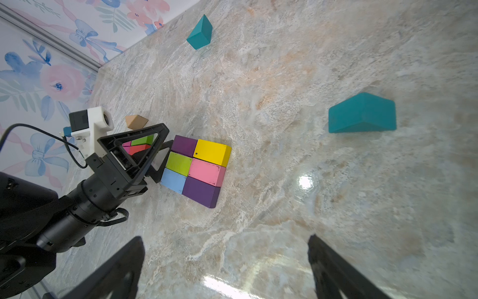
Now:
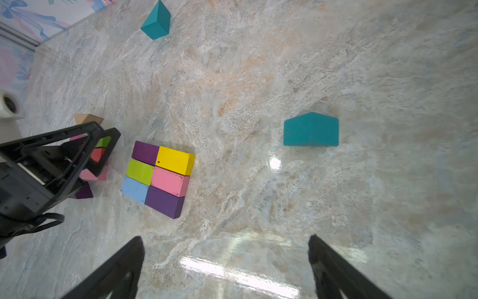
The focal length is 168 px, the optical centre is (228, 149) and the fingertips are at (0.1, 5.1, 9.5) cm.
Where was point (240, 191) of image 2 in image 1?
[280, 181]
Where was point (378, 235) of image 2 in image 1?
[461, 231]
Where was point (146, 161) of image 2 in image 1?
[184, 153]
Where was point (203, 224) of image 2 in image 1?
[239, 216]
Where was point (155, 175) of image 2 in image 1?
[193, 166]
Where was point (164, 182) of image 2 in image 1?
[201, 172]
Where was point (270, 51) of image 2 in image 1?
[311, 44]
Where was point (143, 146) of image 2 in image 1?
[182, 140]
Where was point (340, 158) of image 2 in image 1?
[399, 143]
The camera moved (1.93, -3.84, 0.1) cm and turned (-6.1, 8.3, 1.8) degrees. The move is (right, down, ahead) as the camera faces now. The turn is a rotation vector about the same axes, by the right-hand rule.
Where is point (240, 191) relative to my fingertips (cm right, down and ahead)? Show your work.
In image 1: (280, 181)
Lens distortion: small
Corrected for the turn = (280, 181) rotated by (6.1, -8.3, -1.8) degrees = (254, 161)
Disparity in y = 161 - 191 = -30 px
Pixels from centre = 161 - 149 = 12 px
Depth = (focal length * move down - pixels from centre * move ahead) / disparity = (168 * (-3.84) - 12 * 0.1) / (-30) = (-645.12 - 1.2) / (-30) = -646.32 / (-30) = 21.5 cm
Right of the camera ~ 1.6 cm
Down from the camera ~ 5.0 cm
From the fingertips = (right, down, depth) - fingertips = (1.6, 5.0, 21.5) - (0.1, 5.1, 9.5) = (1.5, -0.1, 12.0) cm
If I closed now, would that point be between the fingertips? no
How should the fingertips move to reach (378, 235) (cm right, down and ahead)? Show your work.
In image 1: (461, 231)
Lens distortion: small
Corrected for the turn = (461, 231) rotated by (6.1, -8.3, -1.8) degrees = (396, 194)
Disparity in y = 194 - 235 = -41 px
Pixels from centre = 194 - 149 = 45 px
Depth = (focal length * move down - pixels from centre * move ahead) / disparity = (168 * (-3.84) - 45 * 0.1) / (-41) = (-645.12 - 4.5) / (-41) = -649.62 / (-41) = 15.8 cm
Right of the camera ~ 14.2 cm
Down from the camera ~ 7.6 cm
From the fingertips = (right, down, depth) - fingertips = (14.2, 7.6, 15.8) - (0.1, 5.1, 9.5) = (14.1, 2.5, 6.3) cm
If I closed now, would that point be between the fingertips? no
